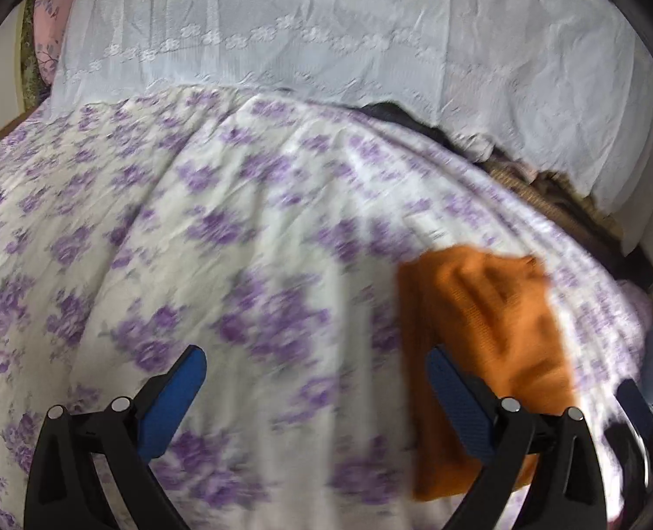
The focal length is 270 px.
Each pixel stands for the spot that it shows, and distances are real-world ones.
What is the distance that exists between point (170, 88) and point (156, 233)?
461 millimetres

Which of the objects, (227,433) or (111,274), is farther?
(111,274)

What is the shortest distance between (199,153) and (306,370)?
25.6 centimetres

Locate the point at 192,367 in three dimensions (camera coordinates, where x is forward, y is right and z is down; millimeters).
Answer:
(93, -54, 41)

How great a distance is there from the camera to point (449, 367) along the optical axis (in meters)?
0.09

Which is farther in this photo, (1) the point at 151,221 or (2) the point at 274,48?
(2) the point at 274,48

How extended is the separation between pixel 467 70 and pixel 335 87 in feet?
0.95

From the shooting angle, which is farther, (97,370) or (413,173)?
(413,173)

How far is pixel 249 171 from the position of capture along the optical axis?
25.9cm

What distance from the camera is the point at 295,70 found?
17.91 inches

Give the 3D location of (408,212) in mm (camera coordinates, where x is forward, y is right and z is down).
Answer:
(302, 96, -62)

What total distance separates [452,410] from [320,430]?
0.08 meters

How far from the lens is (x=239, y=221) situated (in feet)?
0.69

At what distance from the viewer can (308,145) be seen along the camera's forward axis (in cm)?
31.3

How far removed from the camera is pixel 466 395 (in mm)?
73

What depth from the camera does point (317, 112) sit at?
1.257 ft

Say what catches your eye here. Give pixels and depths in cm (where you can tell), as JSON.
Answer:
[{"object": "white lace cloth", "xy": [363, 53]}, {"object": "purple-flowered bedspread", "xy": [232, 258], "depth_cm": 18.2}, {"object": "folded orange knitted garment", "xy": [490, 336], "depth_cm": 12.9}]

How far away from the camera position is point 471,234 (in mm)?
310
